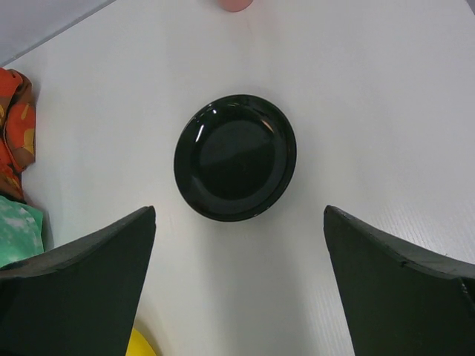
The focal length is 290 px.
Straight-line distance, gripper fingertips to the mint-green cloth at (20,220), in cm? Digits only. 40
